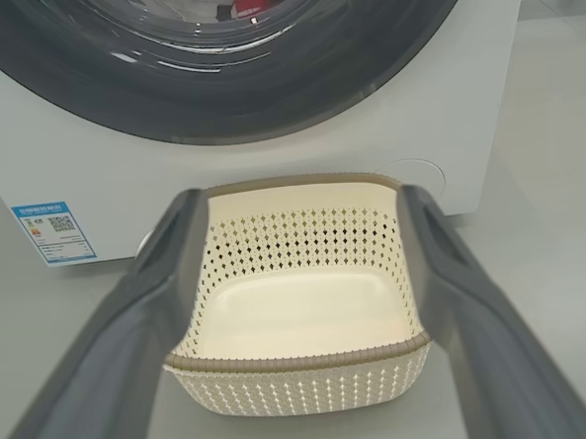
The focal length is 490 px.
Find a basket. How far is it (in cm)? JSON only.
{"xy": [321, 240], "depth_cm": 60.0}
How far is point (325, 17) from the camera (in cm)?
44.1
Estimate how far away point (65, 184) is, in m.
0.548
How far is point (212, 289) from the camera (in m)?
0.586
